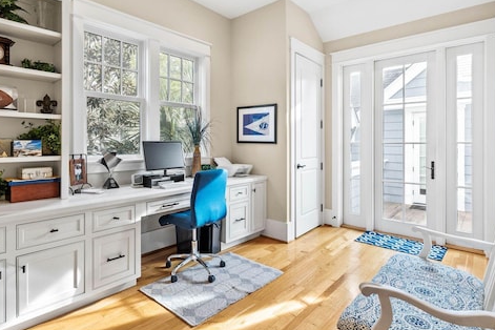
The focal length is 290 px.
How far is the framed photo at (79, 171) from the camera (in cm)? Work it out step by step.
Opposite edges: (77, 154), (78, 185)
Actual size ≈ 27.2 cm
Size in pixels = √((78 - 77)² + (185 - 154)²) = 31 px
Depth = focal length · actual size / size in pixels = 290 · 27.2 / 31 = 254.5 cm
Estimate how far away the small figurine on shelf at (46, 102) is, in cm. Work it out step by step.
Opposite edges: (35, 104), (57, 104)
Actual size ≈ 17.7 cm
Size in pixels = 57 - 35 = 22 px
Depth = focal length · actual size / size in pixels = 290 · 17.7 / 22 = 233.3 cm
